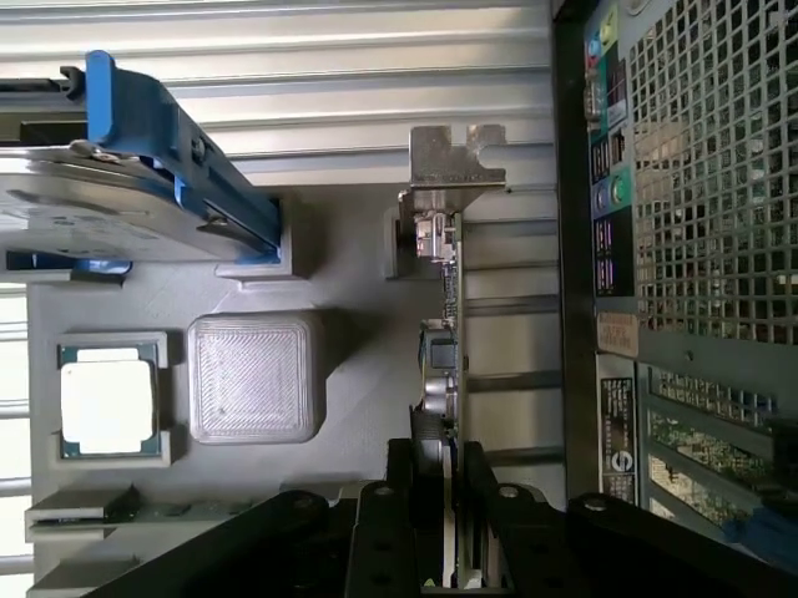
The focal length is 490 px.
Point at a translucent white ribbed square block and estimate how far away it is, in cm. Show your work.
Location: (256, 373)
Opposite edges: (190, 380), (325, 376)
Size in pixels = √((325 - 190)² + (380 - 376)²) = 135 px
Physical size ≈ 2.9 cm
Depth = focal length · physical size / size in pixels = 490 · 2.9 / 135 = 10.5 cm
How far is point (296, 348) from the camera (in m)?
0.107
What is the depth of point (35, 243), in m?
0.183
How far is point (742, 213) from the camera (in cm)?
13.7
